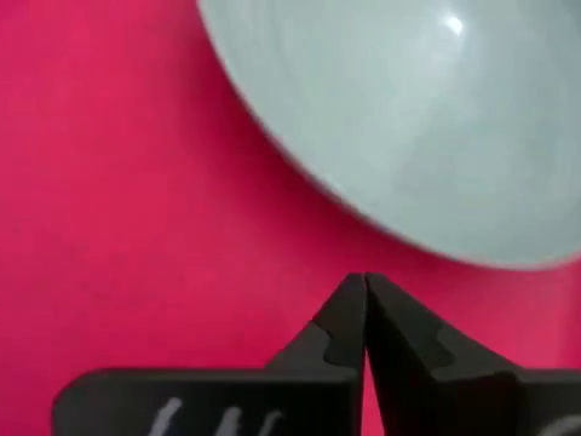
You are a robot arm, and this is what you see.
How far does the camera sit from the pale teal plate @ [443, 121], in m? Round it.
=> ~0.20m.
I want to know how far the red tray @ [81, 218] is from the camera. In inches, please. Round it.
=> ~6in.
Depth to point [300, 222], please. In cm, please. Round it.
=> ~16cm.
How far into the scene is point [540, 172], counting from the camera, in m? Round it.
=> ~0.20m.
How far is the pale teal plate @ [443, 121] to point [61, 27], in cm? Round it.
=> ~18cm.
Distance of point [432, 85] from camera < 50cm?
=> Yes.
